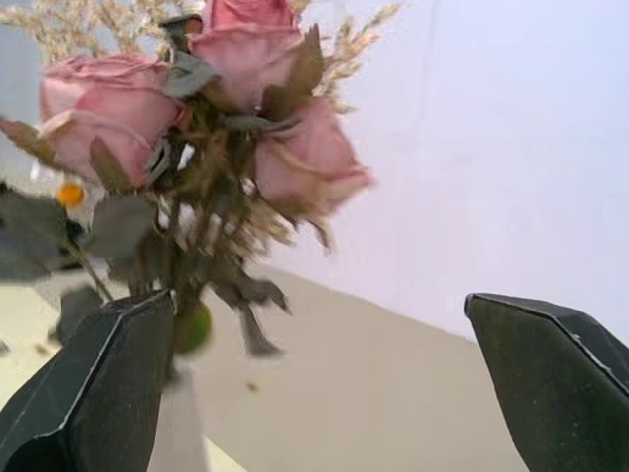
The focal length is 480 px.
Query: How far into the scene is the point at (182, 278), counting from the camera? Tell me briefly.
Result: Maybe 18.8cm.
Query: What's the distance from my viewpoint to the point at (405, 104)? Tell me briefly.
Result: I'd say 66.5cm.
Query: Give the depth of the point at (433, 286) relative to the camera. Tell me briefly.
Result: Roughly 65.9cm.
Query: From the camera, how far is the point at (33, 429)? Tell me briefly.
Result: About 5.5cm.
Query: What's the depth to the point at (302, 66)? Tell me briefly.
Result: It's about 14.8cm away.
